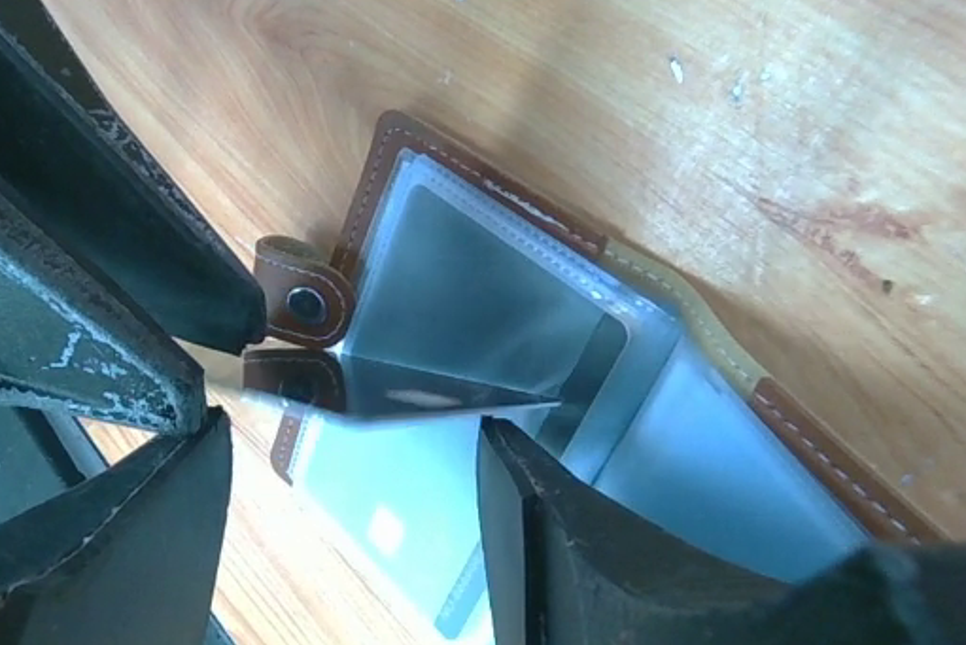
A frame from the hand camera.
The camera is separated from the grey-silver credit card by 153 mm.
